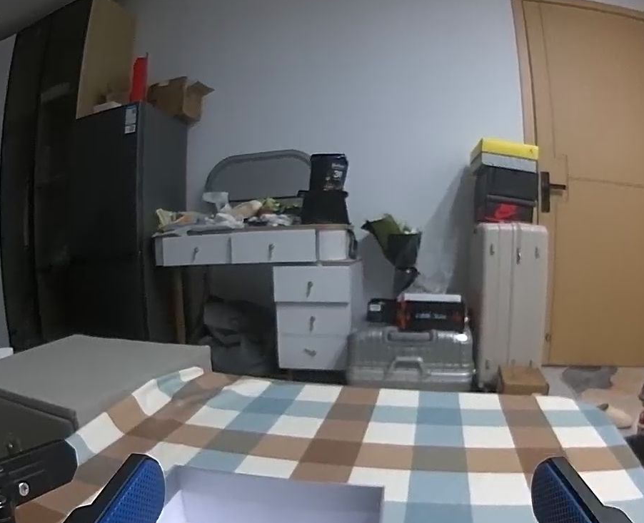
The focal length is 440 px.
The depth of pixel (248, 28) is 237.6 centimetres.
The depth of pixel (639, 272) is 195.5 centimetres.
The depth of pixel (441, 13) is 213.0 centimetres.
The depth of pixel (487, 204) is 177.6 centimetres.
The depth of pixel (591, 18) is 192.8 centimetres.
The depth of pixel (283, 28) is 232.8 centimetres.
